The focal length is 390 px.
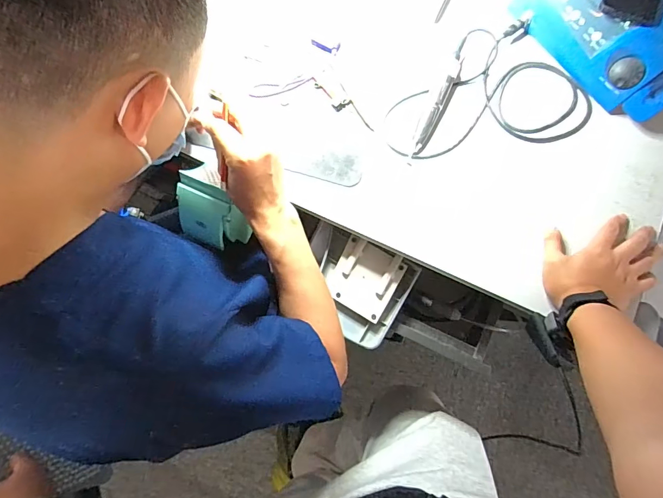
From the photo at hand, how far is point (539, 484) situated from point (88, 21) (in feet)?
5.413

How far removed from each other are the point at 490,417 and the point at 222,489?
0.915 meters

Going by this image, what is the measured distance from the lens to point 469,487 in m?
0.575

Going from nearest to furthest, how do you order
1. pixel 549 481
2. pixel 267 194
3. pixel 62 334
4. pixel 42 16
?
pixel 42 16 < pixel 62 334 < pixel 267 194 < pixel 549 481

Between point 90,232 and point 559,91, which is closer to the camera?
point 90,232

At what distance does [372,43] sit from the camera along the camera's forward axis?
0.584 meters

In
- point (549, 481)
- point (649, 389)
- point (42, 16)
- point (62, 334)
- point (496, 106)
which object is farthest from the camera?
point (549, 481)

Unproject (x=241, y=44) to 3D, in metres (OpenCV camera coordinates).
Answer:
(-0.141, -0.323, 0.592)

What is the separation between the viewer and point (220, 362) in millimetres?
333

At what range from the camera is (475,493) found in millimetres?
570

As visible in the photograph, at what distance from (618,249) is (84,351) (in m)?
0.593

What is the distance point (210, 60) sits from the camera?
1.917 ft

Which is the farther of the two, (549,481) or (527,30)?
(549,481)

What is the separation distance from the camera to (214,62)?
586mm

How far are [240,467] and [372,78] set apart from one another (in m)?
1.290

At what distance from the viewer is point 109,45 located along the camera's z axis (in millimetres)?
226

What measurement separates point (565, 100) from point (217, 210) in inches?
21.30

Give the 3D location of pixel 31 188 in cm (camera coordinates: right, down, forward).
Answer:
(-20.4, -4.2, 26.8)

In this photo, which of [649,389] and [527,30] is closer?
[649,389]

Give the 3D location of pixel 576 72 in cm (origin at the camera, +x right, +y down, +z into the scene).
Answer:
(37.3, -26.9, 55.6)

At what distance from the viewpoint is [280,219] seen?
48.8 centimetres

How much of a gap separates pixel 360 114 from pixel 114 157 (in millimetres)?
368

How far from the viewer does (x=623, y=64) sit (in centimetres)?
51.7
